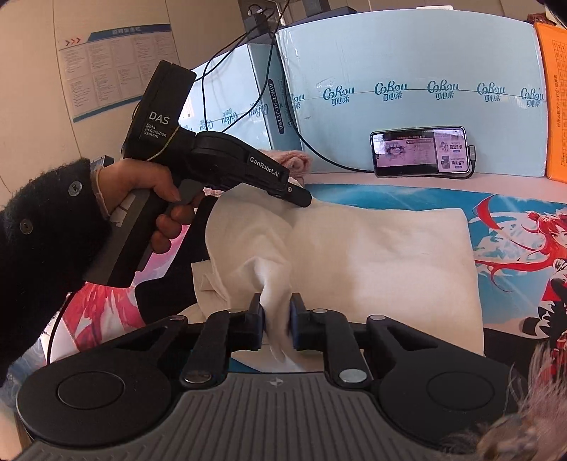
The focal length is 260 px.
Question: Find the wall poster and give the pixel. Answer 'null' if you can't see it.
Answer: (113, 67)

